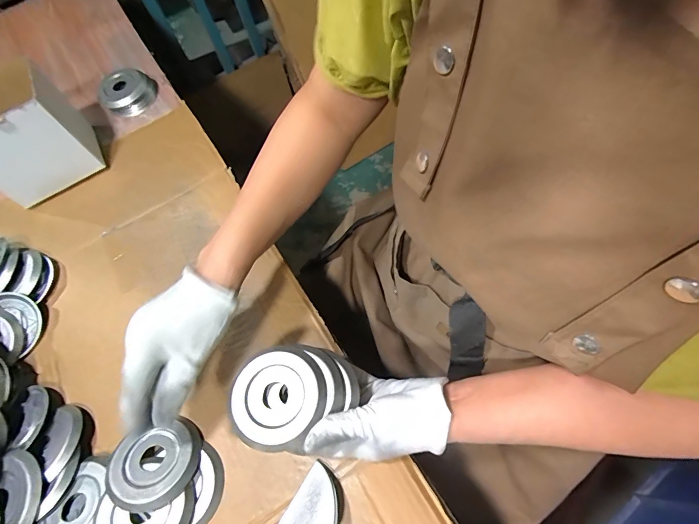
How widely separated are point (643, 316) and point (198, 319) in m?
0.305

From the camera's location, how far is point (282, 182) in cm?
36.3

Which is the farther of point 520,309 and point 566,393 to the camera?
point 566,393

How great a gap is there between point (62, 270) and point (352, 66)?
1.557ft

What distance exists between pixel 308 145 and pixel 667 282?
0.300 m

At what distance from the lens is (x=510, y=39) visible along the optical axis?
178 millimetres

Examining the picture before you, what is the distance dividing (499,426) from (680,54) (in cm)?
25.9

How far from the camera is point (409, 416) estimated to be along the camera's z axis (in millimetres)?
300

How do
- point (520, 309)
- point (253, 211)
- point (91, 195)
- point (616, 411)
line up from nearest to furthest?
point (520, 309) < point (616, 411) < point (253, 211) < point (91, 195)

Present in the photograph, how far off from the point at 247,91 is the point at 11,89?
0.743 meters

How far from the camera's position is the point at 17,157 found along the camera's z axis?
51.4 centimetres

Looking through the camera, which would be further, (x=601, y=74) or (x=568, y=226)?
(x=568, y=226)

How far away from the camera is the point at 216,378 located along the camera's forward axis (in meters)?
0.401

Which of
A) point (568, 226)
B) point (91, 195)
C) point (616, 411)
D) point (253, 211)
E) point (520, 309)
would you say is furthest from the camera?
point (91, 195)

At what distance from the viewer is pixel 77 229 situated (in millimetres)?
537

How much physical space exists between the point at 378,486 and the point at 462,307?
7.20 inches

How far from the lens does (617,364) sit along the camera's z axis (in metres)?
0.226

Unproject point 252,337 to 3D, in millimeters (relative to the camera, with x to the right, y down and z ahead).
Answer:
(-111, 86, 421)

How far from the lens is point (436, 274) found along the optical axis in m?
0.387

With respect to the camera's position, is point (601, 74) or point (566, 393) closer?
point (601, 74)

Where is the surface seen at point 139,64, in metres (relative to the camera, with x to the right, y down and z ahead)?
(-0.399, -0.375, 0.699)

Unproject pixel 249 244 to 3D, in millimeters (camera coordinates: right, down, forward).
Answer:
(-92, -16, 340)

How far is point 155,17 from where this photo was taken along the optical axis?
1.045 meters
